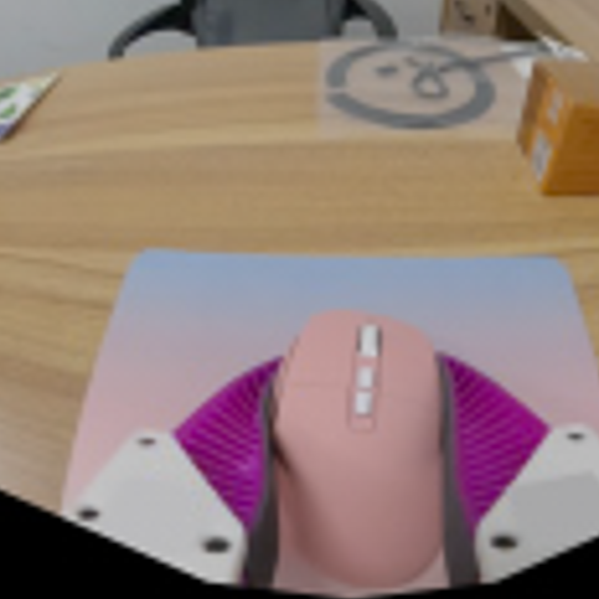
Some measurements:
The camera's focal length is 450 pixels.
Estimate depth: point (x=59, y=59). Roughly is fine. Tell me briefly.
Depth: 153 centimeters.
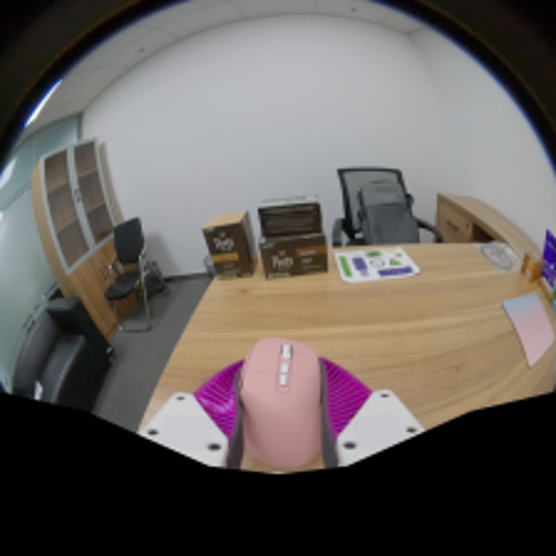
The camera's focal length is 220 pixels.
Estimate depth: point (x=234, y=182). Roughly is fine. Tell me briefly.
Depth: 161 centimeters.
